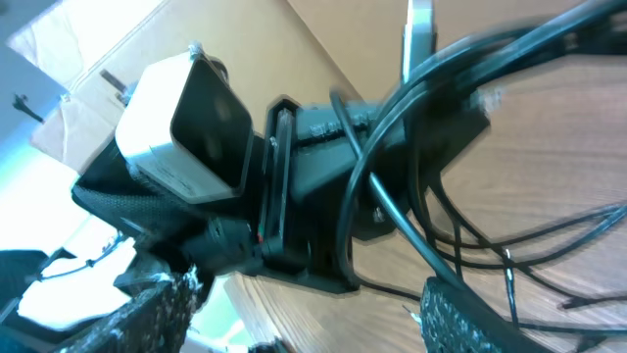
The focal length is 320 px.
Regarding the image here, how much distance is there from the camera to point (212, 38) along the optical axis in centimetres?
99.0

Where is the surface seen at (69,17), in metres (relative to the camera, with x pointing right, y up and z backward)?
(-0.636, 0.415, -0.828)

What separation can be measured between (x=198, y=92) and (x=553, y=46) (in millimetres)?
110

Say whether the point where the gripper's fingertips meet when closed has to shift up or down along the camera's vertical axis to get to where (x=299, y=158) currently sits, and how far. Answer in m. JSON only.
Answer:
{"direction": "up", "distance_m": 0.042}

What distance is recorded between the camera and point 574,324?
39.2 centimetres

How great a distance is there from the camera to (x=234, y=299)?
94.4 cm

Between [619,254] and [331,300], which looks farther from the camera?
[331,300]

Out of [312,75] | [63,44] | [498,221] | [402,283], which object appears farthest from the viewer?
[312,75]

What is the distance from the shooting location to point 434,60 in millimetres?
103

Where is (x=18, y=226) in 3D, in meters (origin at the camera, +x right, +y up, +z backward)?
(-2.747, -0.480, -2.955)

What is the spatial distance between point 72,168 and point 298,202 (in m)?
0.98

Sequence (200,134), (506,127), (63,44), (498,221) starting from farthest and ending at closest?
1. (63,44)
2. (506,127)
3. (498,221)
4. (200,134)

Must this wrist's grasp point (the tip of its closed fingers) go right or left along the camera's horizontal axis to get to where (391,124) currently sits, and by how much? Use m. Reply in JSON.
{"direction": "right", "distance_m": 0.029}

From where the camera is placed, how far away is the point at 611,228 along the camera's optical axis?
430mm

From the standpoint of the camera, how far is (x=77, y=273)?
12.51 inches

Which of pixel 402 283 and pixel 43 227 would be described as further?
pixel 43 227

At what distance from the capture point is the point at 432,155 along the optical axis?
13.0 cm

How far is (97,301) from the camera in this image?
30.2cm

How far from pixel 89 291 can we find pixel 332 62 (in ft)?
3.54

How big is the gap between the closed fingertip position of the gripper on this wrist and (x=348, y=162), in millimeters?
53

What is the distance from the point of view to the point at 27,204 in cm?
296.5

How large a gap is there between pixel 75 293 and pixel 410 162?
0.34 m

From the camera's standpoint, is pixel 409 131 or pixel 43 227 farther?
pixel 43 227

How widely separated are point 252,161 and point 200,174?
49 millimetres

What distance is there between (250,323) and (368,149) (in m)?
0.83

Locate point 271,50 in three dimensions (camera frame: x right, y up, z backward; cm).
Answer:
(-13.2, 42.4, -108.3)

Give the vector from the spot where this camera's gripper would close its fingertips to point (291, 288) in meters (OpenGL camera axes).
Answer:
(-0.048, -0.251, -0.703)
